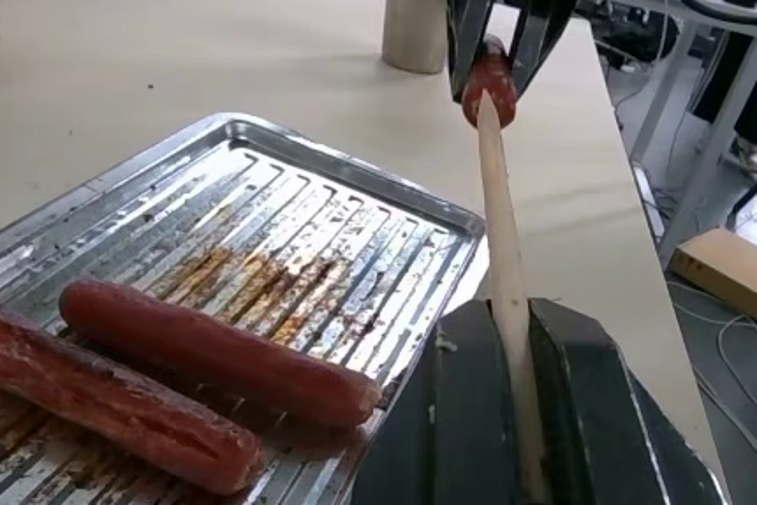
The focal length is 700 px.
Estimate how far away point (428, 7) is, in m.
0.473
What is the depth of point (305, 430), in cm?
19.1
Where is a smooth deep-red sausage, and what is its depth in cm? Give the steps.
Location: (6, 349)
Edges: (82, 425), (113, 362)
Size in the image = √((113 - 82)² + (425 - 362)²) = 70 px
Real size ≈ 1.7 cm
Distance from the camera = focal length · real size / size in the image = 700 · 1.7 / 70 = 17.0 cm
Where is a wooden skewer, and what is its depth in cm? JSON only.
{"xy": [506, 277], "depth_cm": 10.4}
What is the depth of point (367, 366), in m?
0.219
